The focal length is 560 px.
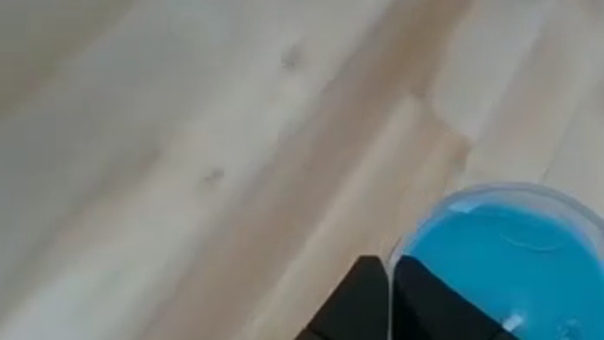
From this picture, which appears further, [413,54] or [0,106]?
[413,54]

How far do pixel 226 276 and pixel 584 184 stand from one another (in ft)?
0.69

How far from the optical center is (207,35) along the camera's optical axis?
0.28m

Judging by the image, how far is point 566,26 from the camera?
35.4 cm

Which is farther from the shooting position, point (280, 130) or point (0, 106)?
point (280, 130)

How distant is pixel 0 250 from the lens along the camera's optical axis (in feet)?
0.71

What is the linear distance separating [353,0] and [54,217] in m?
0.19

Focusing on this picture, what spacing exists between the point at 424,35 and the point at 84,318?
8.84 inches

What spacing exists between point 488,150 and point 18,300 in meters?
0.23

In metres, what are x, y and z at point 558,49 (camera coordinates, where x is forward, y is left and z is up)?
(0.344, -0.160, 0.075)

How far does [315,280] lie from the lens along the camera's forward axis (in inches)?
9.67

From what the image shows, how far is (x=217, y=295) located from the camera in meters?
0.23

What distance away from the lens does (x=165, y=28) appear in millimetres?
271

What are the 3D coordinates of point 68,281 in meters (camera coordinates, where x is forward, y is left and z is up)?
(0.218, 0.089, -0.043)

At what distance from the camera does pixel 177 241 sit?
23.5 cm

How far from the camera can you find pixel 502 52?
0.33 m

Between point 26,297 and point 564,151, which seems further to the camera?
point 564,151
